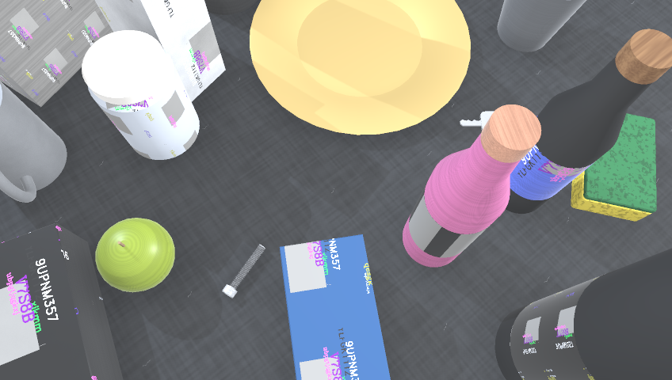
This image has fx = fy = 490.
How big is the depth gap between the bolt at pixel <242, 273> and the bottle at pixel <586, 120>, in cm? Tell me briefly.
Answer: My estimate is 11.1 cm.
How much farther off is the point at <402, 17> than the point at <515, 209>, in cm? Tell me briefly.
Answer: I'd say 9.3 cm.
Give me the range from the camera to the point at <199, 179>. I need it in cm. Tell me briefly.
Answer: I'd say 51.4 cm.
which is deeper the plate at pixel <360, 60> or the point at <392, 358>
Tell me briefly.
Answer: The plate at pixel <360, 60>.
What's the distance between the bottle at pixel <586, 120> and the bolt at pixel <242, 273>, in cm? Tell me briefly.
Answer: It comes to 32.2 cm.
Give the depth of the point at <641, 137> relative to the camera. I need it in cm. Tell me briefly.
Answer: Somewhere near 50.9 cm.
